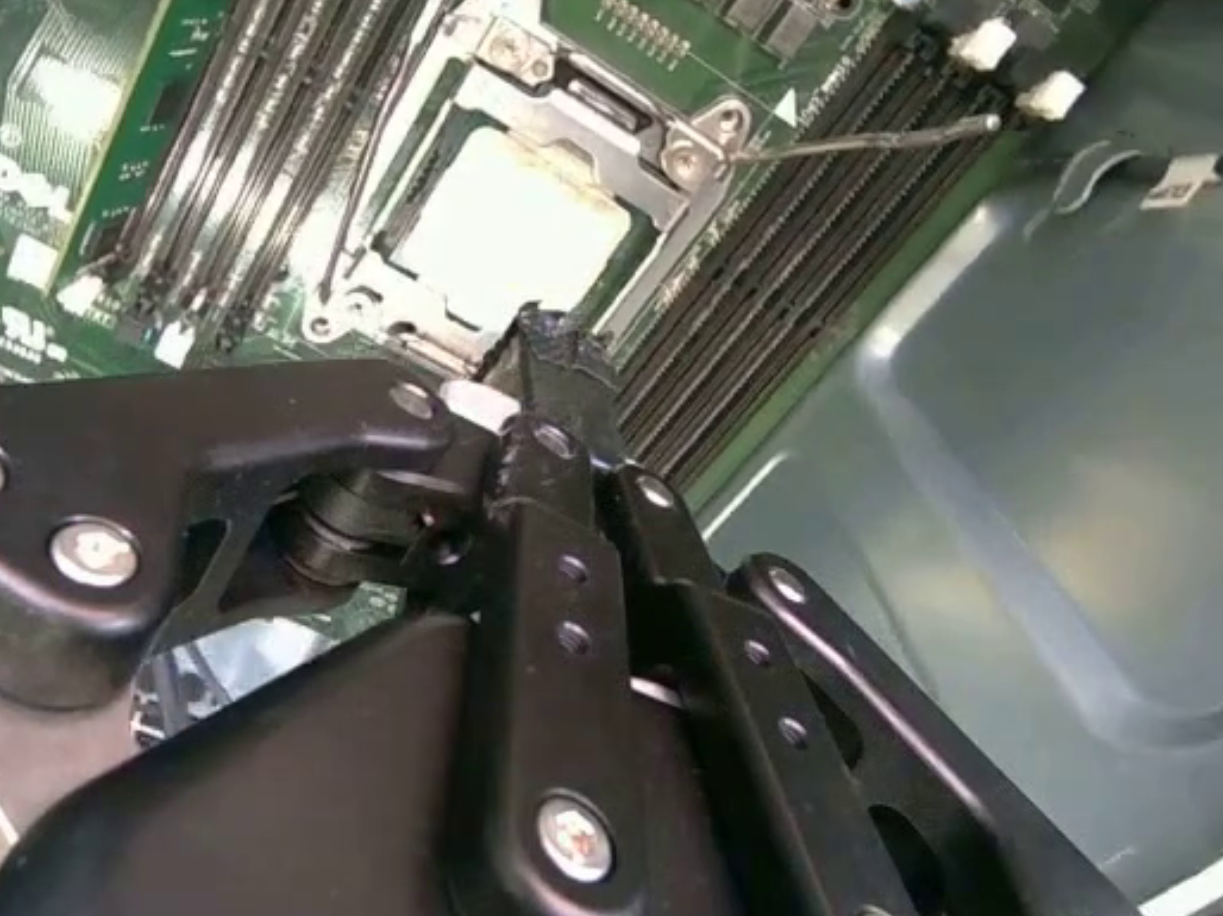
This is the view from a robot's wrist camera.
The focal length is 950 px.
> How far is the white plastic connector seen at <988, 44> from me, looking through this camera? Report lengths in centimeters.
From the lens, the white plastic connector seen at <988, 44> is about 18.6 centimeters away.
